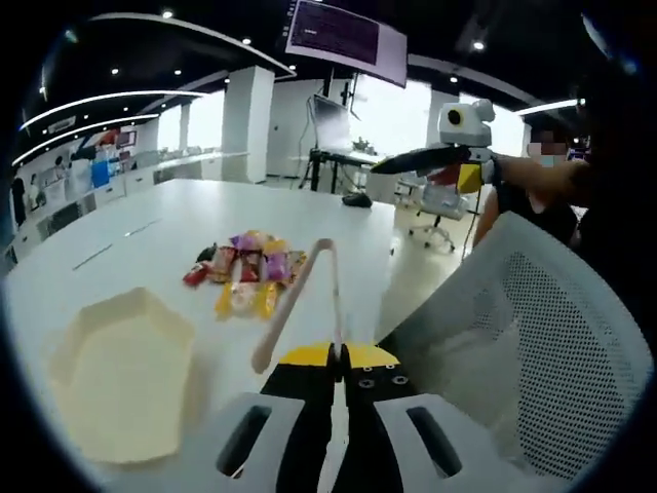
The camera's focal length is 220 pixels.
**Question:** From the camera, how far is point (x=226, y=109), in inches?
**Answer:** Depth: 131.5 in.

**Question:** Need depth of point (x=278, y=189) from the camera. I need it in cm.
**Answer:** 75.1 cm, roughly.

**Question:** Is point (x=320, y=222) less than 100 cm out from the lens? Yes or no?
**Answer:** Yes

